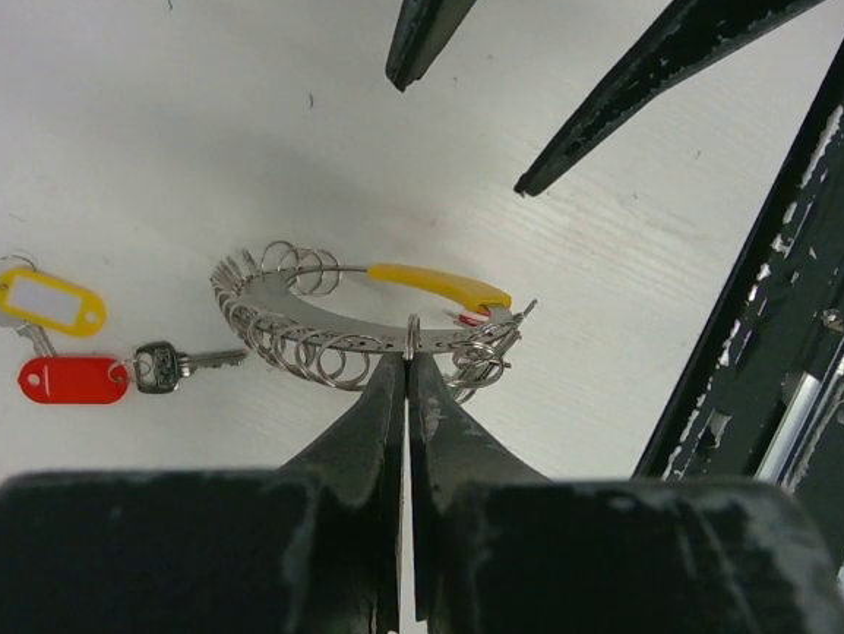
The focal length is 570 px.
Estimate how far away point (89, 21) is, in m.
0.256
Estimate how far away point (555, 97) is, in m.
0.279
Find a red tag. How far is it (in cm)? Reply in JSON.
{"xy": [50, 379], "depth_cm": 26.0}
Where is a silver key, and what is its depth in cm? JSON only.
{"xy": [34, 333], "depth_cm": 26.1}
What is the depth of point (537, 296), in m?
0.284
